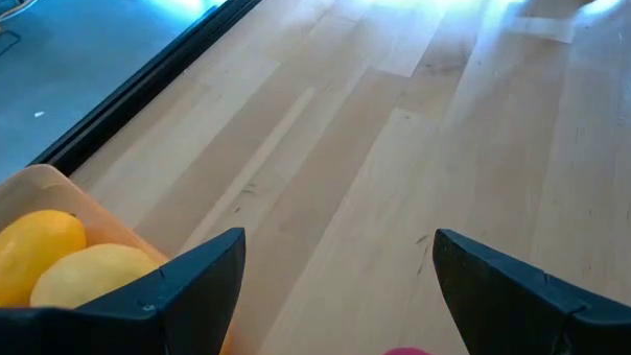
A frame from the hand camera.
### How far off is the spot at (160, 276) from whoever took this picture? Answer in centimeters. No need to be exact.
Roughly 7 cm.

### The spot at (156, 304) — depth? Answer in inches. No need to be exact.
Roughly 2 in.

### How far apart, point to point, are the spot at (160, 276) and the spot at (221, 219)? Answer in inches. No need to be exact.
Roughly 8 in.

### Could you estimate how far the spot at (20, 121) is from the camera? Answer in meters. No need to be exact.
Roughly 1.62 m.

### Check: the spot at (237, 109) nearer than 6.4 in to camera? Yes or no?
No.

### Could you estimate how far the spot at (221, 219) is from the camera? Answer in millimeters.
Roughly 275 mm.

